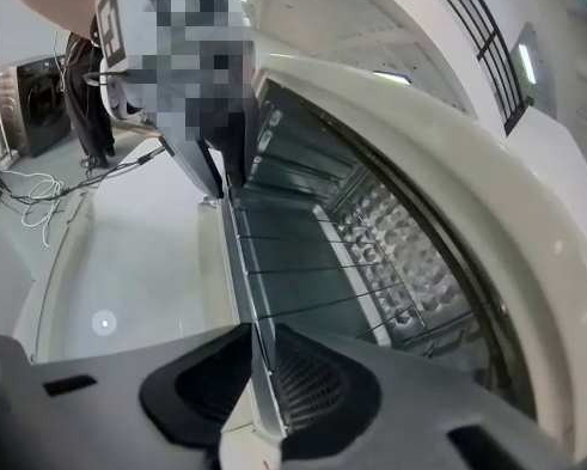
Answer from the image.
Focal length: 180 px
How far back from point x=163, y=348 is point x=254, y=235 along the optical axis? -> 190 mm
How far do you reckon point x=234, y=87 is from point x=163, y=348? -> 191 mm
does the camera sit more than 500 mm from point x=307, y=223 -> No
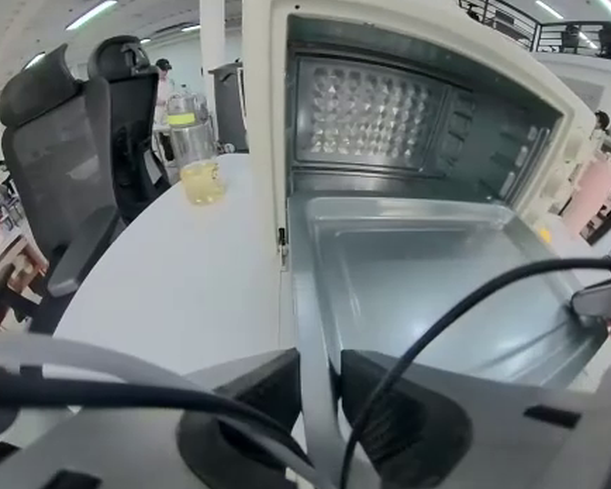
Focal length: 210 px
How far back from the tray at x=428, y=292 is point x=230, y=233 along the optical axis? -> 150 mm
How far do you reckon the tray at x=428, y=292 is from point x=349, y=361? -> 94 mm
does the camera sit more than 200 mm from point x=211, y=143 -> Yes
